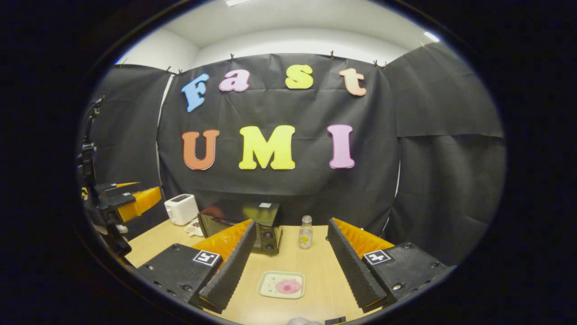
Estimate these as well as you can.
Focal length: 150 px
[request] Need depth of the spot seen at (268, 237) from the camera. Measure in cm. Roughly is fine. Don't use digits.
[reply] forty-eight centimetres
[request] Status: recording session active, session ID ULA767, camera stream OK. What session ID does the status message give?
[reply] The session ID is ULA767.
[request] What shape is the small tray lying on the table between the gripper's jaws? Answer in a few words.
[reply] Rectangular with rounded corners
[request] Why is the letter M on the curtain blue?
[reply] The letter M isn't blue; it's yellow.
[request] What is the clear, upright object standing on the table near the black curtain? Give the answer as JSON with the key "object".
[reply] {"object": "bottle"}
